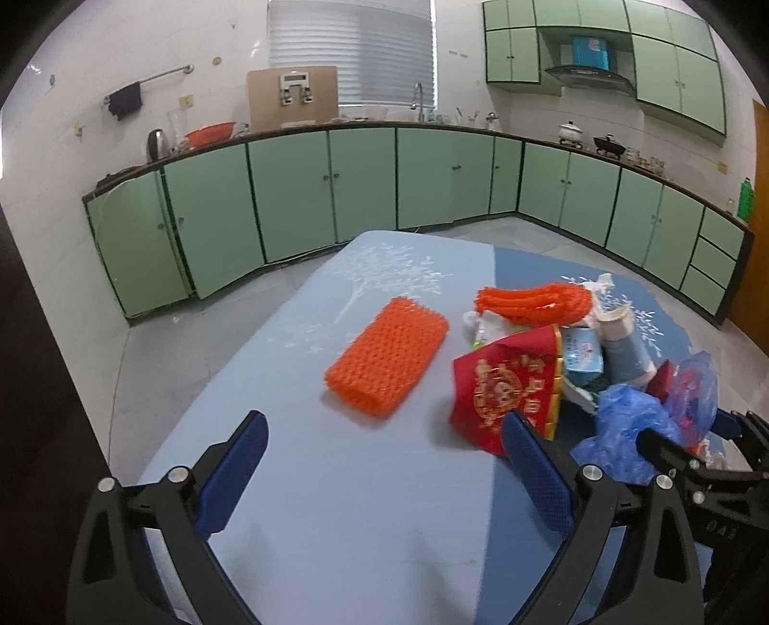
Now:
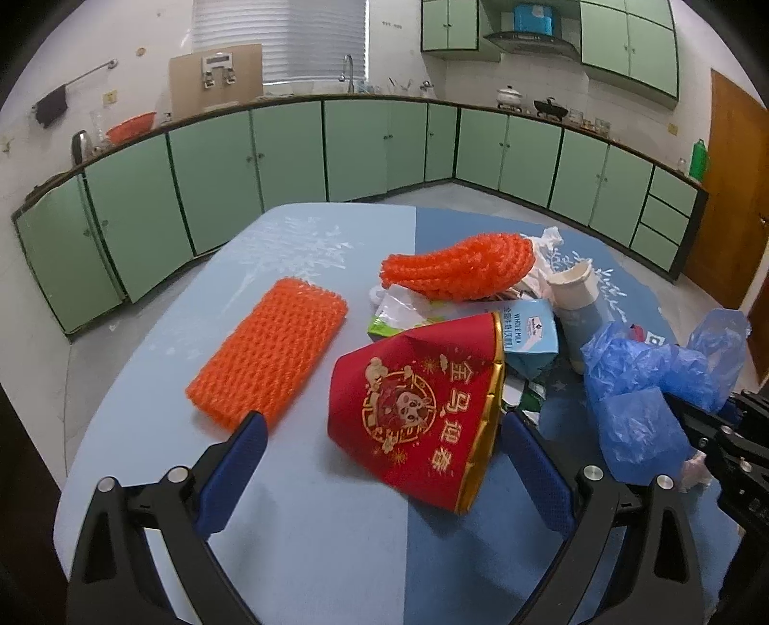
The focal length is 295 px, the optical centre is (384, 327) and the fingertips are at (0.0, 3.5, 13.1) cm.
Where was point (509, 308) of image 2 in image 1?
[570, 334]
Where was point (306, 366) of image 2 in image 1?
[423, 365]
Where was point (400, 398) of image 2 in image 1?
[497, 386]
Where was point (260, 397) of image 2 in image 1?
[394, 383]
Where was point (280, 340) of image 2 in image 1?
[404, 344]
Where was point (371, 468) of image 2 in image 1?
[472, 438]
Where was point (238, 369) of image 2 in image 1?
[373, 362]
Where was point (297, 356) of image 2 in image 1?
[418, 356]
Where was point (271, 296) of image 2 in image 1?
[389, 310]
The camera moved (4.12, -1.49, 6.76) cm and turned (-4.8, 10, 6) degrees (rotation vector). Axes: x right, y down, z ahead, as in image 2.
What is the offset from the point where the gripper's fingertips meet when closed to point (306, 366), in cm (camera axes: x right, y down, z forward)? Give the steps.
Same point in image 1: (423, 365)
Lens distortion: small
With the camera's turn undone = (423, 365) rotated by (4.8, -10, -6) degrees = (374, 338)
Parallax in x = 374 − 306 = 68 px
Pixels from centre = 374 − 384 = -10 px
Depth = (focal length × move right − pixels from centre × move ahead) / parallax = (295 × 4.12 − (-10) × 6.76) / 68 = (1215.4 − (-67.6)) / 68 = 1283 / 68 = 18.9 cm
Right of the camera ≈ -5.2 cm
Down from the camera ≈ 2.6 cm
Offset = (right, down, depth) − fingertips = (-5.2, 2.6, 18.9) − (0.0, 3.5, 13.1) = (-5.2, -0.9, 5.8) cm
If I closed now, would that point be between the fingertips? no
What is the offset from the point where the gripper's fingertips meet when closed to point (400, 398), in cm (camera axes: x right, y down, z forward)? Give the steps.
Same point in image 1: (497, 386)
Lens distortion: too large to triangulate
Depth by eye ≈ 13.0 cm
Right of the camera = (x − centre x) × depth / focal length = (400 − 384) × 13.0 / 295 = 0.7 cm
Down from the camera = (y − centre y) × depth / focal length = (398 − 327) × 13.0 / 295 = 3.1 cm
Offset = (right, down, depth) − fingertips = (0.7, 3.1, 13.0) − (0.0, 3.5, 13.1) = (0.7, -0.4, -0.1) cm
If I closed now, would that point be between the fingertips? yes
